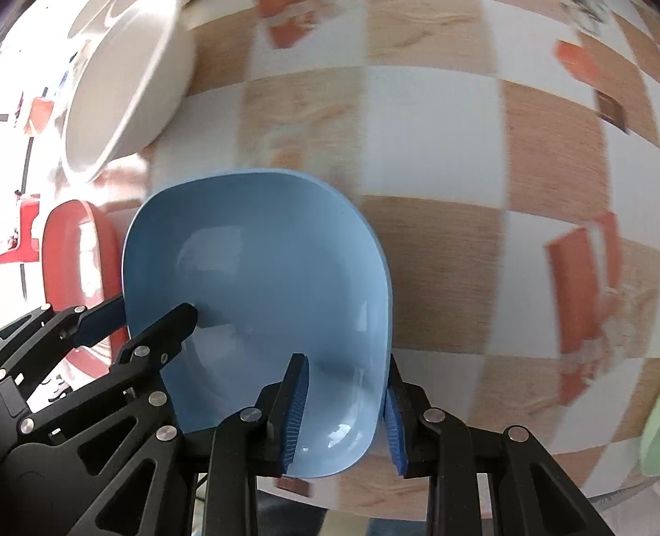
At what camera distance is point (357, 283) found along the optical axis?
0.124 meters

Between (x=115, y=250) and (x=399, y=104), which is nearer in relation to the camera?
(x=399, y=104)

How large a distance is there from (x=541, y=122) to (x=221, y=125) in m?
0.180

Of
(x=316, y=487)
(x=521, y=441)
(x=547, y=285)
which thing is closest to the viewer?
(x=521, y=441)

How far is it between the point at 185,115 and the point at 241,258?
0.115 m

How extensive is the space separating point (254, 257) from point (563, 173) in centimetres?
16.5

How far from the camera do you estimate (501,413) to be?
0.120m

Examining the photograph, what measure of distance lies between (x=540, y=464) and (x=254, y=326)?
0.450 feet

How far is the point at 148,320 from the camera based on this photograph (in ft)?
0.457

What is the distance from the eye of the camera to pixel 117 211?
0.182 meters

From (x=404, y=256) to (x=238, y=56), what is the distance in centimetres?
16.5

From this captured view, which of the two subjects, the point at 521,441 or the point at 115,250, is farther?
the point at 115,250

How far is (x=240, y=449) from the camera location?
0.058m

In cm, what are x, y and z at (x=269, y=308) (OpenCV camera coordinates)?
(-3.0, 2.0, 14.0)

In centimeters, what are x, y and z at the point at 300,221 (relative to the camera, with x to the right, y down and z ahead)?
(-1.3, -2.1, 12.7)

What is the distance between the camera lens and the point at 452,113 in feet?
0.382

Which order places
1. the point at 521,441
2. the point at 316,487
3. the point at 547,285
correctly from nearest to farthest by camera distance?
the point at 521,441, the point at 547,285, the point at 316,487

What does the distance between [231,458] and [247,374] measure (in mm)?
92

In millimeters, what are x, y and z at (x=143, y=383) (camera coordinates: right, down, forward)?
(-75, 44, 89)

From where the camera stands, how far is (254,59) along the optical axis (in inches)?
5.48

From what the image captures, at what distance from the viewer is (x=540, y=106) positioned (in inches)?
3.99

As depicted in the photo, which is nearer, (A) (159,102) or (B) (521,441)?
(B) (521,441)

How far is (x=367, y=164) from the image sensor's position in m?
0.130
